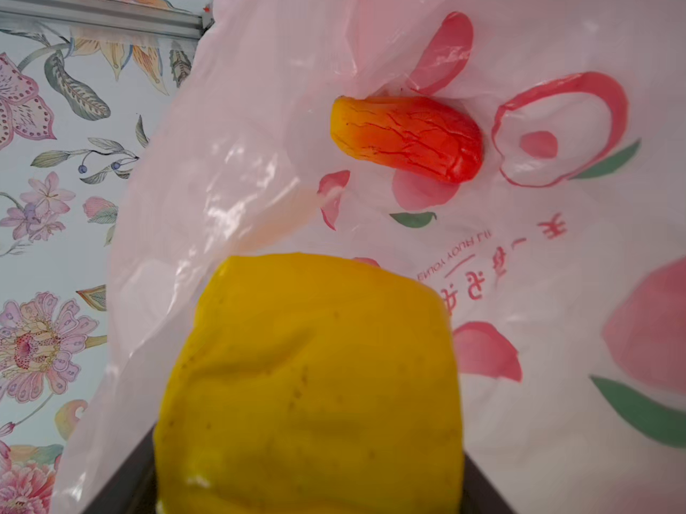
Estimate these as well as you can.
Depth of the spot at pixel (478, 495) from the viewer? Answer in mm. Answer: 80 millimeters
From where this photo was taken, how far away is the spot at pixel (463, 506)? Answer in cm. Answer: 7.8 centimeters
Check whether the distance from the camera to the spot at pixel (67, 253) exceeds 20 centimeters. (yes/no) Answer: yes
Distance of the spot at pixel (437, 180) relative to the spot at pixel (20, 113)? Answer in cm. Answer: 58.6 centimeters
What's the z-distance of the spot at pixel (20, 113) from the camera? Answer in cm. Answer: 44.8 centimeters
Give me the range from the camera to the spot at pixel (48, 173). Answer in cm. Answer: 48.0 centimeters
